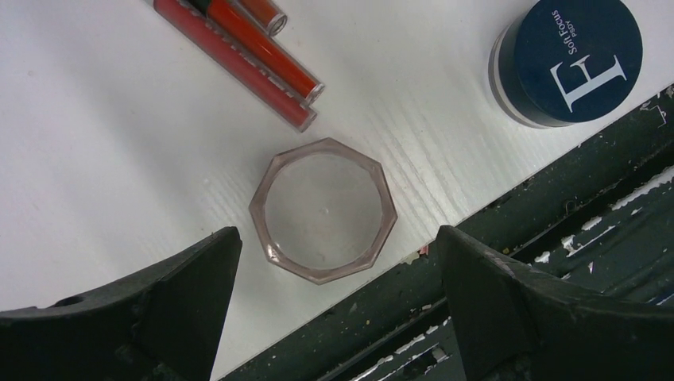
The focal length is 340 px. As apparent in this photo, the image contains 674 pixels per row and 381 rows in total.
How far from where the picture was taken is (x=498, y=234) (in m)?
0.204

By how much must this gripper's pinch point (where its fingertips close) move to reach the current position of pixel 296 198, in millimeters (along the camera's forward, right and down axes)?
(10, -19, -15)

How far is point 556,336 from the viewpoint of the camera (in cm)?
6.7

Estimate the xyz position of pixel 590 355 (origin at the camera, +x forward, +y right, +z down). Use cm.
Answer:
(5.9, 4.3, 2.8)

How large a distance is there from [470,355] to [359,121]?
0.391ft

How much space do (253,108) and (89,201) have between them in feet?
0.318

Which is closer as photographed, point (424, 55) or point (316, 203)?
point (316, 203)

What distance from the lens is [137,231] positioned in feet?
0.583

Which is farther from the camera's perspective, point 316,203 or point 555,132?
point 555,132

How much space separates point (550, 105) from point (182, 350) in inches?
7.07

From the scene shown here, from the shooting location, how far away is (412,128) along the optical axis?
0.184 m

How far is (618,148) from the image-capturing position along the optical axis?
0.206 meters

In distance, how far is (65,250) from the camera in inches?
6.93

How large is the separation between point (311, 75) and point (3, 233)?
176 millimetres

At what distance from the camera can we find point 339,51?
0.585ft

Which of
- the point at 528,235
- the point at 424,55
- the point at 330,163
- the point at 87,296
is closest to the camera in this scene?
the point at 87,296

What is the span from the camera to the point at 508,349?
87mm

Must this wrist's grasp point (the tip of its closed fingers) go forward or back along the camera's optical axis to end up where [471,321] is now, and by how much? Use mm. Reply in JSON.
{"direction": "back", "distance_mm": 39}

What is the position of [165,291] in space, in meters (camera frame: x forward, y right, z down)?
(0.086, -0.044, 0.025)

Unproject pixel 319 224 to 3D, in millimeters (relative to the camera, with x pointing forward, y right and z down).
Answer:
(160, -11, 15)

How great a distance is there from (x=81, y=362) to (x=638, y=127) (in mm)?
278

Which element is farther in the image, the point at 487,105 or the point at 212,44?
the point at 487,105

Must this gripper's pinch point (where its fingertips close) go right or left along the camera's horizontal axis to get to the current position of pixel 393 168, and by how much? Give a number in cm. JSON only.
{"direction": "right", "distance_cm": 2.9}

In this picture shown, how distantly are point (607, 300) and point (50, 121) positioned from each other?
23.4 centimetres

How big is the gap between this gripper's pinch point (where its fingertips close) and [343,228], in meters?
0.012

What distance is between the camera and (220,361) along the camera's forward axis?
7.33 inches

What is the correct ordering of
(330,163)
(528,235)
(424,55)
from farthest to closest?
1. (528,235)
2. (424,55)
3. (330,163)
